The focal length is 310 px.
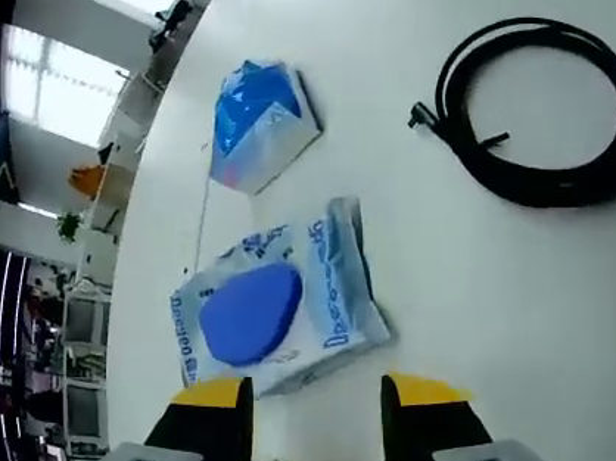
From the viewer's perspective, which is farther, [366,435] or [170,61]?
[170,61]

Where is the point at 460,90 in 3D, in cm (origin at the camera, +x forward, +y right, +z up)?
(16.2, 9.3, 8.7)

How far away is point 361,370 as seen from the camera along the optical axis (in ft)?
0.569

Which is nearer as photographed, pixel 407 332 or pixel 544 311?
pixel 544 311

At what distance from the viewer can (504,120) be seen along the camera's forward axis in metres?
0.145

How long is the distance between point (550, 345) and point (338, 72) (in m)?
0.276

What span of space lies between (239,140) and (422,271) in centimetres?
19.2

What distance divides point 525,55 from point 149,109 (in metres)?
2.671

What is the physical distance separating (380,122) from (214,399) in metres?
0.204

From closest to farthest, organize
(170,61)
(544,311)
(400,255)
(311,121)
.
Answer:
(544,311) → (400,255) → (311,121) → (170,61)

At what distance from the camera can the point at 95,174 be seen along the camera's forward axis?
8.827 ft

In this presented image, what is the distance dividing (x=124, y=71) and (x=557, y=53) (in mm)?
3570

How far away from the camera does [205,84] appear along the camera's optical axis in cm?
60.5

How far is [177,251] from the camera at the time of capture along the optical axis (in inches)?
16.85

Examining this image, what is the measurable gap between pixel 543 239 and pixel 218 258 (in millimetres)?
260

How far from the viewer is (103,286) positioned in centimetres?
226.2

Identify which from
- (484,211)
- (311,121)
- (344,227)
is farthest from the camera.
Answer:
(311,121)

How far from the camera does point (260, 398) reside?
0.750 ft

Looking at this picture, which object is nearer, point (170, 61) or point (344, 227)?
point (344, 227)

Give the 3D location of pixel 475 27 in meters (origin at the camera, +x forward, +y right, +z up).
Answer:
(0.171, 0.122, 0.153)

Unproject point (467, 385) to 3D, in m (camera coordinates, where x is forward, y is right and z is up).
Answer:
(0.127, 0.078, -0.077)

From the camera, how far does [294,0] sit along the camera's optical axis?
1.391ft

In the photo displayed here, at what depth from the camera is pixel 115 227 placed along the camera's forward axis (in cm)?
288.4
